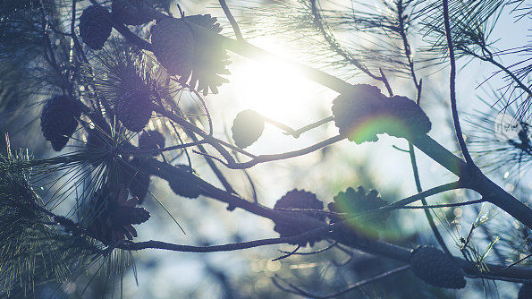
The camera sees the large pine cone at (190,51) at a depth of 50.0 centimeters.
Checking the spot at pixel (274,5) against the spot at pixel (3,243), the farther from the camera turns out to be the spot at pixel (274,5).
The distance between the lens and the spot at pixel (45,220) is 55.7 centimeters.
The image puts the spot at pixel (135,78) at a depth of 53.0 centimeters.
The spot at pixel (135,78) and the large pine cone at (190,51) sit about 6.9 centimeters from each other.
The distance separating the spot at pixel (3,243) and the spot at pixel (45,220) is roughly 4.0 centimeters.
